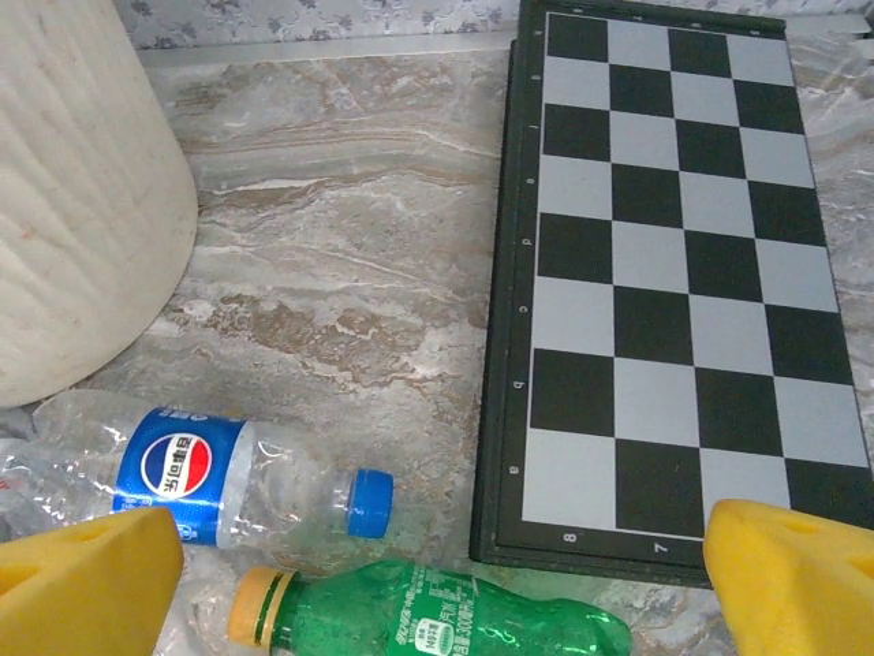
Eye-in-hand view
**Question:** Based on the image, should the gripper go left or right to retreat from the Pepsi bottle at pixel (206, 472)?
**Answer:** right

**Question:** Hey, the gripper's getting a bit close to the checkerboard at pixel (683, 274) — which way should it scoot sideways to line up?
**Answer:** right

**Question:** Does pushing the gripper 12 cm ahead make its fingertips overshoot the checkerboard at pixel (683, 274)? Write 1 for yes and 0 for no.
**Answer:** 0

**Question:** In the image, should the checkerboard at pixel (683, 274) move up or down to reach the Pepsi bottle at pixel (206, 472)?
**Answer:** down

